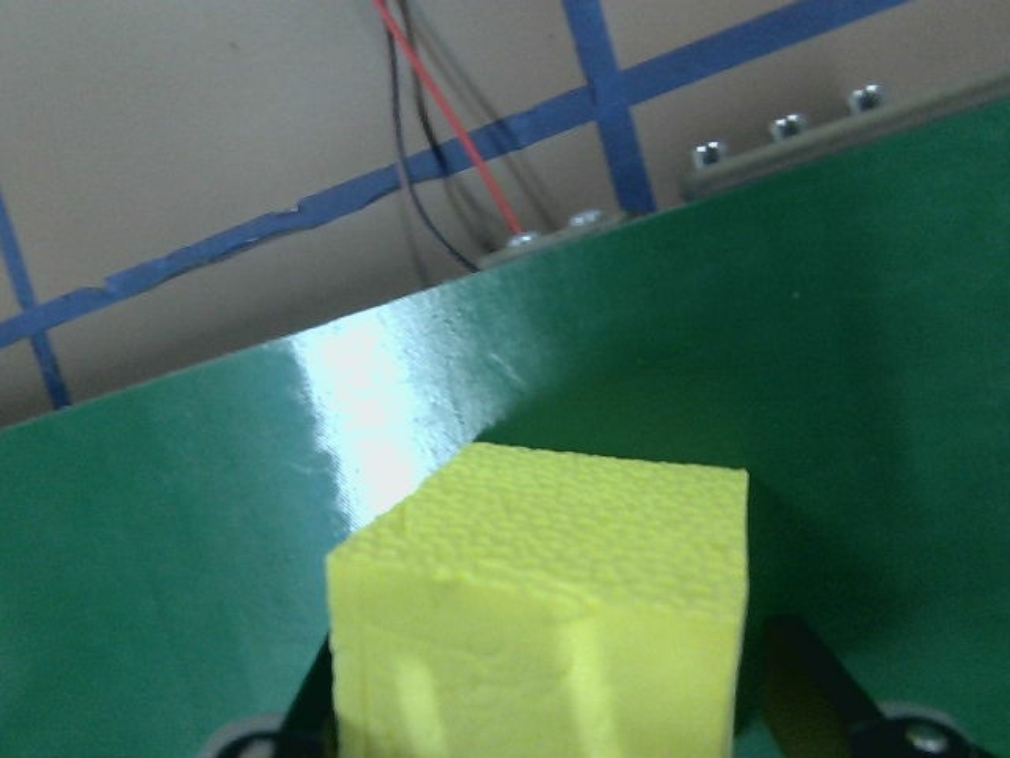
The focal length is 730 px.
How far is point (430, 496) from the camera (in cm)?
13.5
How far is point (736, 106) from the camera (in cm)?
19.2
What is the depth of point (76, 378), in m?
0.282
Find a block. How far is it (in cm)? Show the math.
Location: (545, 600)
Edge pixels: (329, 600), (747, 600)
Apparent span = 747 − 329 = 418 px
Physical span ≈ 6.3 cm
Distance = focal length × physical span ÷ apparent span = 730 × 6.3 ÷ 418 = 11.0 cm
